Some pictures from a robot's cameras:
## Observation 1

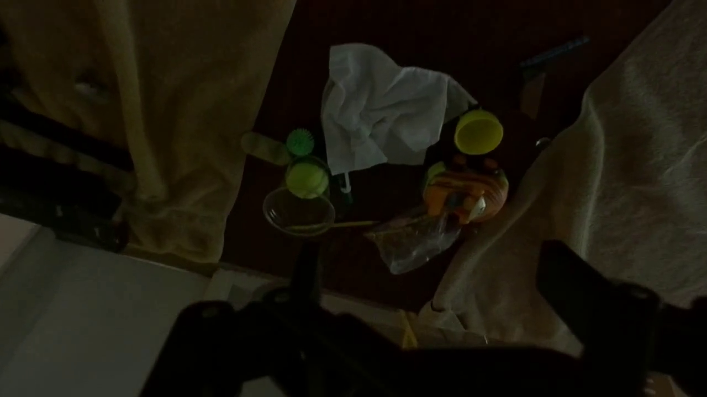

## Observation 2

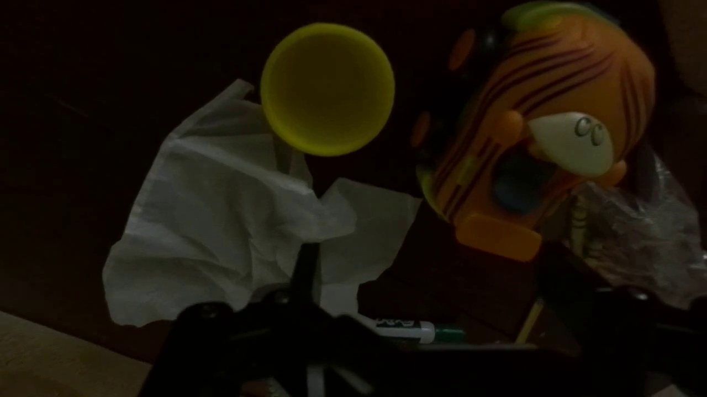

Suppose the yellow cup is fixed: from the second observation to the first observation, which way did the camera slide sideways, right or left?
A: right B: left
B
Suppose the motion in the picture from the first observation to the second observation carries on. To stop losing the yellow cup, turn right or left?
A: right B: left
B
